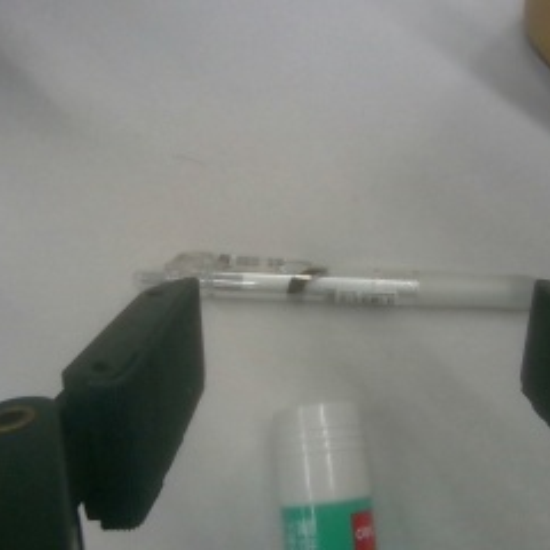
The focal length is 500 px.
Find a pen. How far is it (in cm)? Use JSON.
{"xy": [338, 285], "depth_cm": 16.7}
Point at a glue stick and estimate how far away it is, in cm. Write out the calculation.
Pixel: (326, 482)
Edges: (278, 481), (367, 473)
Size in the image = sqrt((367 - 278)^2 + (481 - 473)^2) = 89 px
Real size: about 2.4 cm
Depth = focal length * real size / size in the image = 500 * 2.4 / 89 = 13.5 cm
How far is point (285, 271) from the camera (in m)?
0.17
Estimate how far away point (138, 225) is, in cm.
18.8
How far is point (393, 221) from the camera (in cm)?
18.5
